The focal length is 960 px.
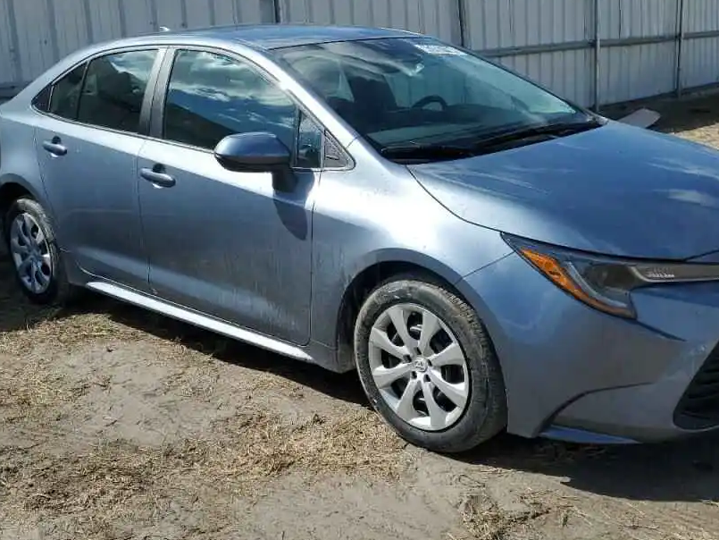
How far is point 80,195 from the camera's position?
5.03 meters

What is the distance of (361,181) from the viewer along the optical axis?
3738 millimetres

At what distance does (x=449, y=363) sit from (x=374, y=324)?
371 millimetres

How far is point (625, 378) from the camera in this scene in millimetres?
3157

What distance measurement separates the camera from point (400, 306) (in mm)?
3566

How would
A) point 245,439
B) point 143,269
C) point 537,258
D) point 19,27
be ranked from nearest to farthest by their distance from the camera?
1. point 537,258
2. point 245,439
3. point 143,269
4. point 19,27

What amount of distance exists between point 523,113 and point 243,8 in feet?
17.3

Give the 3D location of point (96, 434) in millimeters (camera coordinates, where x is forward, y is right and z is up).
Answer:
(4034, -1093, -680)

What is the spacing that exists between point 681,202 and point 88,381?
283 centimetres

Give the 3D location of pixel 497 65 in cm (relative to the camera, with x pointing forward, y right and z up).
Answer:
(509, 74, 109)

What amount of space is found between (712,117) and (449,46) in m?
11.0

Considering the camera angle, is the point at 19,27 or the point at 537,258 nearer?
the point at 537,258

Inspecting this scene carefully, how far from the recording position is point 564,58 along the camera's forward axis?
553 inches

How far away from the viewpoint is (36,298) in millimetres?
5707

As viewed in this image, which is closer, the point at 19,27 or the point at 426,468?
the point at 426,468

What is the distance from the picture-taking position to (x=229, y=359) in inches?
187

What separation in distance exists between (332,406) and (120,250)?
1.47 metres

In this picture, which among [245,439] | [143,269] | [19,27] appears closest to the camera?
[245,439]

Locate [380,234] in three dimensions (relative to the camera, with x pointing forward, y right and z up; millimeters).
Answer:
(3583, 81, 132)

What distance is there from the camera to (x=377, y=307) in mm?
3645

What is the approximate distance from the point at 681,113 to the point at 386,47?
11785mm

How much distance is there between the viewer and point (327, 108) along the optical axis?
3975 mm
